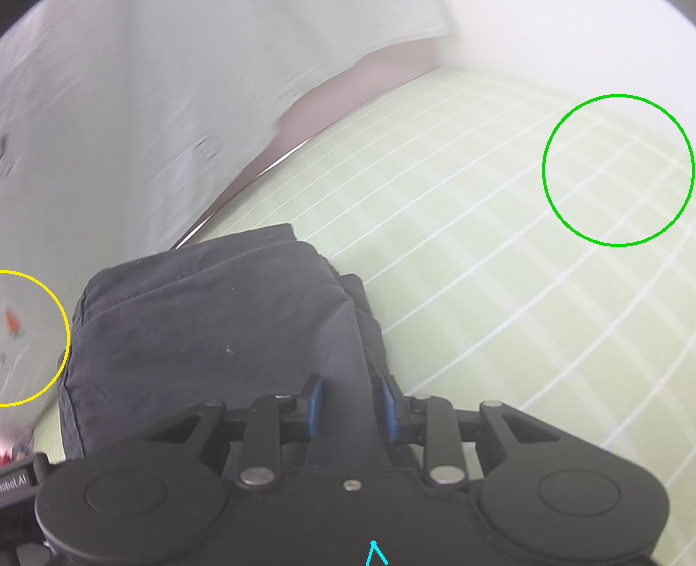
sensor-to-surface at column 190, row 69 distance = 271 mm.
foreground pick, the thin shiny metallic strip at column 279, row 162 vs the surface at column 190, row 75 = The surface at column 190, row 75.
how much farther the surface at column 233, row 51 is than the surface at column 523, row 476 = 231 mm.
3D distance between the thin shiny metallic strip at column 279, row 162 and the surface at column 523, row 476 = 498 mm.
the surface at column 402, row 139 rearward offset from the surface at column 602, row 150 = 136 mm.
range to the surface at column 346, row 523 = 44 mm.
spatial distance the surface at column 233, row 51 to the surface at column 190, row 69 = 56 mm.
